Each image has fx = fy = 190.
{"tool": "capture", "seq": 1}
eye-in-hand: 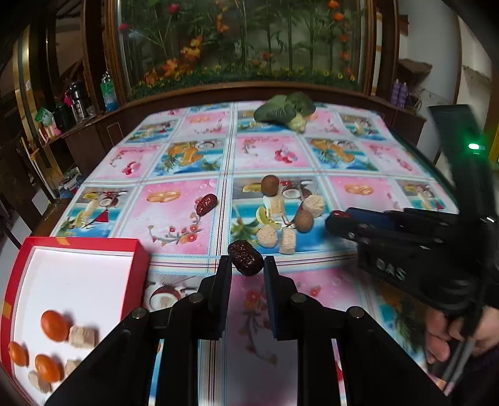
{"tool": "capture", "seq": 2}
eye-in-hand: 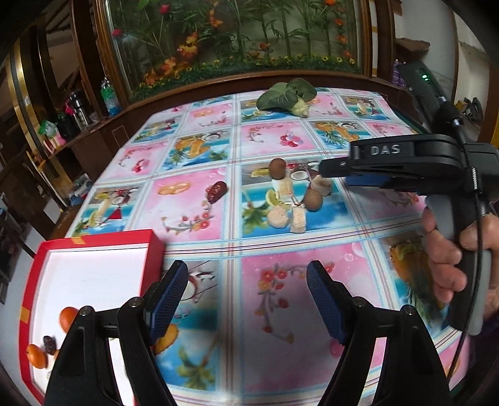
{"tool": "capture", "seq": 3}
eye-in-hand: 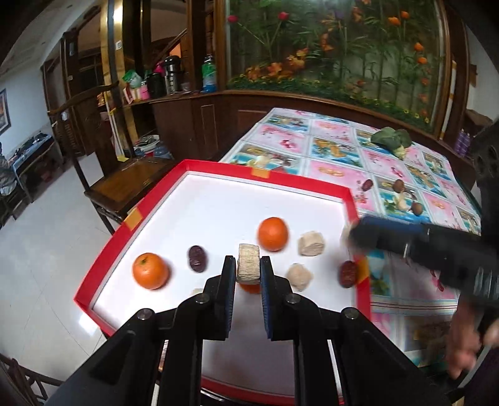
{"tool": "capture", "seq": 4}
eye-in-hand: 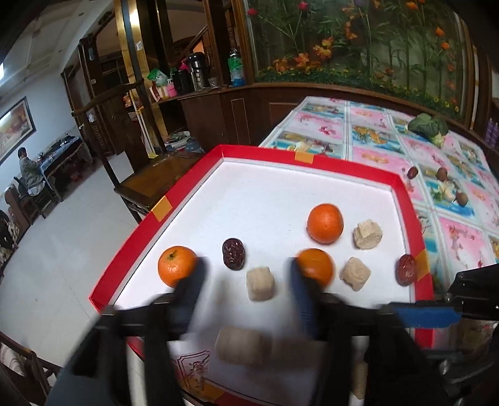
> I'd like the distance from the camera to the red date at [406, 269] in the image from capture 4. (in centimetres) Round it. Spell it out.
Eleven centimetres
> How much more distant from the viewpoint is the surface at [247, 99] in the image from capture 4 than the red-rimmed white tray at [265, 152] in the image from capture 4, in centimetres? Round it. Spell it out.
One hundred five centimetres
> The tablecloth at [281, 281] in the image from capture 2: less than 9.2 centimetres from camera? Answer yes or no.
No
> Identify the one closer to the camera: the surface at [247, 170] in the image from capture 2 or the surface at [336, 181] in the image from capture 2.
The surface at [336, 181] in the image from capture 2
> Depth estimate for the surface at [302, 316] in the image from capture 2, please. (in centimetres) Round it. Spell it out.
Fourteen centimetres
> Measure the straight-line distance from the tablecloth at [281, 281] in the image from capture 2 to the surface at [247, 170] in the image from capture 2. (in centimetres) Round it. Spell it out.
Seventeen centimetres
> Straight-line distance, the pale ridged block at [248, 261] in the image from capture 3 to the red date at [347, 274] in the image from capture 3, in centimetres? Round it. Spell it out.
Eleven centimetres
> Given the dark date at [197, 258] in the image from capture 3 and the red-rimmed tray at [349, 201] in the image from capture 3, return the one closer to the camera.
The dark date
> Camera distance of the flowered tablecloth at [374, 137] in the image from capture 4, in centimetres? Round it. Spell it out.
Thirty-four centimetres
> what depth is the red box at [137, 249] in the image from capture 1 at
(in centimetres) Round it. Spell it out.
Sixteen centimetres
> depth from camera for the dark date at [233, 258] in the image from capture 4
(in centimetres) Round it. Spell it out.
Fifteen centimetres
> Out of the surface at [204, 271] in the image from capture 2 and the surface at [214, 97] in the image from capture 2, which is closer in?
The surface at [204, 271] in the image from capture 2
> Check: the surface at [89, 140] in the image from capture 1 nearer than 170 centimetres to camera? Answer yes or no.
Yes
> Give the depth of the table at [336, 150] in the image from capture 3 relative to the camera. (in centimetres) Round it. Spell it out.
Forty-two centimetres
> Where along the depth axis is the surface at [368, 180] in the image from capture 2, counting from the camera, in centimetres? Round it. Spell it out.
Eighteen centimetres
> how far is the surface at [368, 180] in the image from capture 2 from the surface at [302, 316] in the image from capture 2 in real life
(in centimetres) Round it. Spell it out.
Sixteen centimetres
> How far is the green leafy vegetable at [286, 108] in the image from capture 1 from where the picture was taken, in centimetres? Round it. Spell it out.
Thirty-eight centimetres
